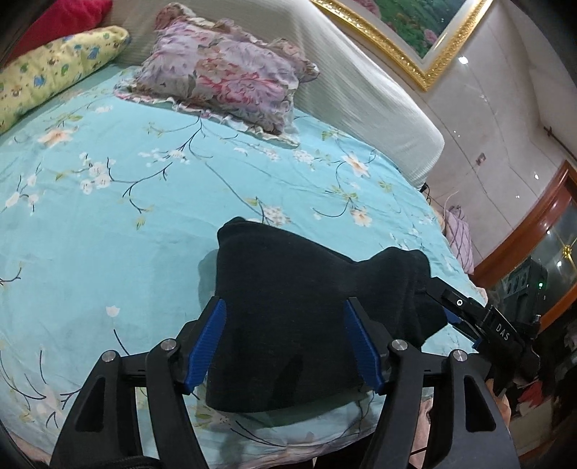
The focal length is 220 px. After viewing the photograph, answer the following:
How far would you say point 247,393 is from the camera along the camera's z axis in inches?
4.76

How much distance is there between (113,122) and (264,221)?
0.31 m

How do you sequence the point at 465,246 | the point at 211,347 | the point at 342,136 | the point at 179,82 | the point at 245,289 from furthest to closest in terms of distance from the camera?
the point at 465,246, the point at 342,136, the point at 179,82, the point at 245,289, the point at 211,347

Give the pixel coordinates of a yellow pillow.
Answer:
[54, 76]

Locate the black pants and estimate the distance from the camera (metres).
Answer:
(288, 318), 0.152 metres

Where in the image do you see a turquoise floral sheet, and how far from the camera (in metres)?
(108, 216), 0.178 metres

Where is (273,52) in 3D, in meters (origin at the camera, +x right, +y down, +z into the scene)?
(-0.023, -0.453, 0.384)

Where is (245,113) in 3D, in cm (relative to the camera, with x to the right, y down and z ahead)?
(-8.4, -28.4, 42.5)

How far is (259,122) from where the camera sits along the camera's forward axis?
44.9 cm

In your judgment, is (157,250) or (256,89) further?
(256,89)

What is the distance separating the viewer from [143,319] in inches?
5.82

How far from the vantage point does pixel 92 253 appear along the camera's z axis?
14.8 cm

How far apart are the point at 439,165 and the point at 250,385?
4.792 ft

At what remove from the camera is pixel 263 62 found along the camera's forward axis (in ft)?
1.24

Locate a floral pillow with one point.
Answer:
[224, 76]

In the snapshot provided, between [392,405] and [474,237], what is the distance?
215.3 cm

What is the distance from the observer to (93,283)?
136 mm

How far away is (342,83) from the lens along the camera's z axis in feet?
1.71

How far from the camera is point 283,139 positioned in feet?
1.58

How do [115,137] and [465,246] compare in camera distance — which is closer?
[115,137]

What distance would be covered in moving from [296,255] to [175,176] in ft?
0.65
